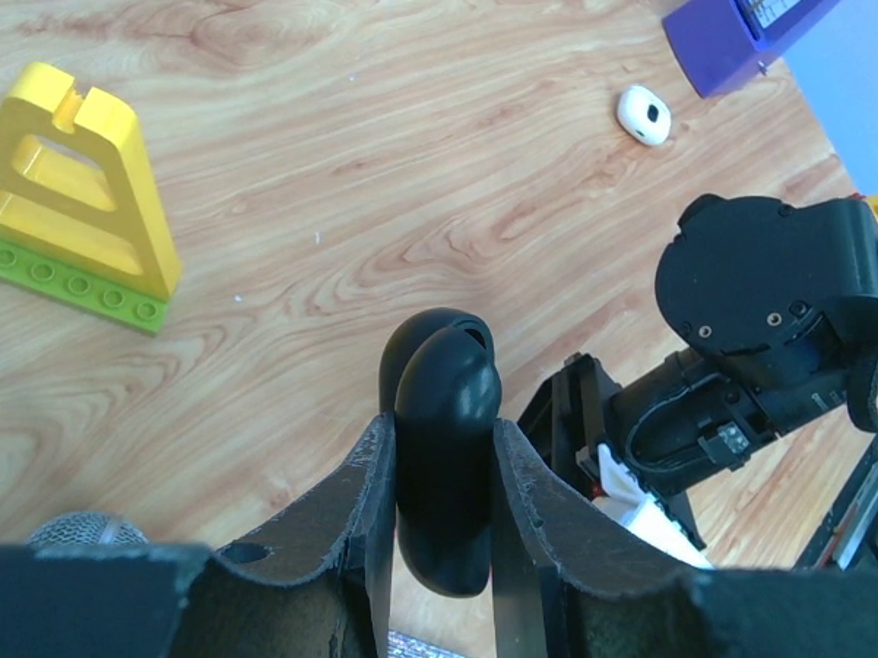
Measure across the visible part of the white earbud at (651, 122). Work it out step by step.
Actual span: about 5.7 cm
Edges: (623, 94), (667, 138)
Span in pixels = sqrt((667 - 623)^2 + (138 - 94)^2) = 62 px
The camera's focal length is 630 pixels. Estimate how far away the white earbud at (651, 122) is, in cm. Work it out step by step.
Distance = focal length * actual span / span in pixels = 630 * 5.7 / 62 = 57.9 cm
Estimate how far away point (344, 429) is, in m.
0.363
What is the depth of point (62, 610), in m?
0.032
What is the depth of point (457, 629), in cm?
36.5
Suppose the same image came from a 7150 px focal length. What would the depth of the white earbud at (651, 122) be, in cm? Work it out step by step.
Distance = focal length * actual span / span in pixels = 7150 * 5.7 / 62 = 657.3 cm
